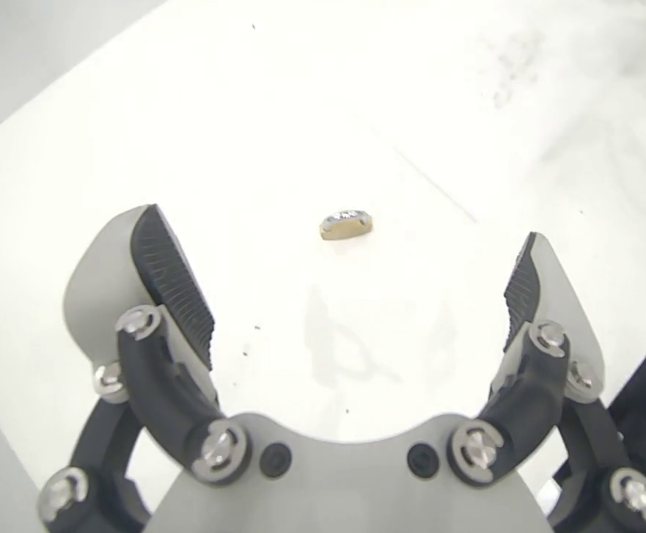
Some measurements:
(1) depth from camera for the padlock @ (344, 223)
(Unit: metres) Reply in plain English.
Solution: It's about 0.291 m away.
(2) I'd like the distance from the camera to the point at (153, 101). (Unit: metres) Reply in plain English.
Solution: Somewhere near 0.348 m.
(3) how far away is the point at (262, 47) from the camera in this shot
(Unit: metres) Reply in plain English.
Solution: About 0.346 m from the camera.
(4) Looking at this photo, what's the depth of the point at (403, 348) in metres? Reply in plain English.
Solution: About 0.306 m from the camera.
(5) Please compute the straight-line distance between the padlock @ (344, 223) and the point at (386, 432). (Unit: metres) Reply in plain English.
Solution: It's about 0.175 m.
